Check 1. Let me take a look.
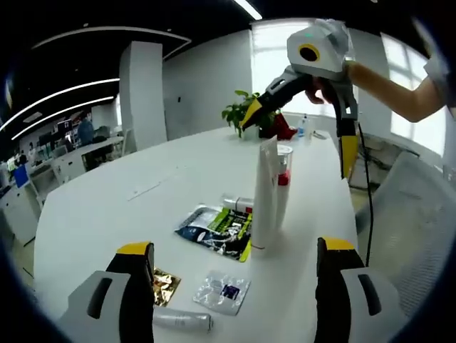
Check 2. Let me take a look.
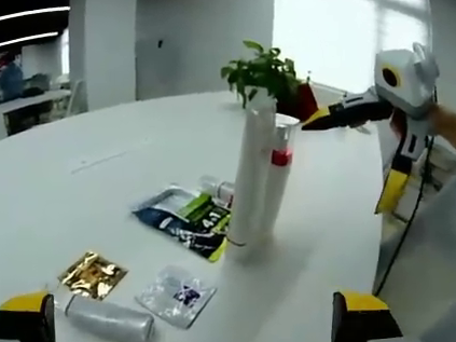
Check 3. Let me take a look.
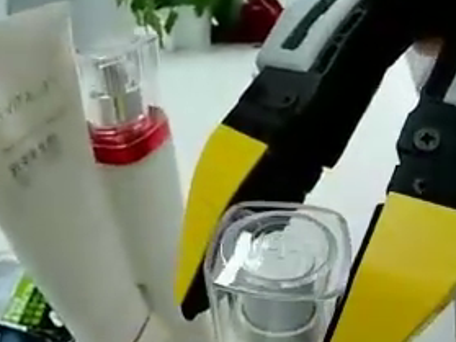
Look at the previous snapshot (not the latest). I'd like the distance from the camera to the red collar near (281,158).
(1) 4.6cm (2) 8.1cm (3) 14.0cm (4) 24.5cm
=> 4
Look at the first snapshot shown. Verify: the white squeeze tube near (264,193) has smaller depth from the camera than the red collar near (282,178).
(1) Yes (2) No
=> 1
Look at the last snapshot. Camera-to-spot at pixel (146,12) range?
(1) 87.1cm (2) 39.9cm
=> 1
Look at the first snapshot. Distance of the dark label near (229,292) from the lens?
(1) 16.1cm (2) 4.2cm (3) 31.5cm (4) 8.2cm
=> 1
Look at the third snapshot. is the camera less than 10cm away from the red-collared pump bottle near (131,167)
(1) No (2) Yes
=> 1
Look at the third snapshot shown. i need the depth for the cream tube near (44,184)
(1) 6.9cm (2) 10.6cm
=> 2
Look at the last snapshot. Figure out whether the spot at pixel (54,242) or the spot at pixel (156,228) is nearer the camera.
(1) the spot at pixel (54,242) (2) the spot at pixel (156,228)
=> 1
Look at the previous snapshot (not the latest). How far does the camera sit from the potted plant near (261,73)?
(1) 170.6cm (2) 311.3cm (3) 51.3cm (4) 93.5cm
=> 4
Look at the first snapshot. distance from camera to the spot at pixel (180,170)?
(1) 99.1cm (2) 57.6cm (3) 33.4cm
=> 2
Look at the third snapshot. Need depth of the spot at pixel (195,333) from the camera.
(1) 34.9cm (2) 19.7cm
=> 2
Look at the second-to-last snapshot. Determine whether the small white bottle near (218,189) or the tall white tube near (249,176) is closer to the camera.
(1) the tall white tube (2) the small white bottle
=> 1
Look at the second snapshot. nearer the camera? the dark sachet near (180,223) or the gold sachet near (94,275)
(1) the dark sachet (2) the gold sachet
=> 2
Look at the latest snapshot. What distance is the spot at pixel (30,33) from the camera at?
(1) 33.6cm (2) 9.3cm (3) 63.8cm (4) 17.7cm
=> 2
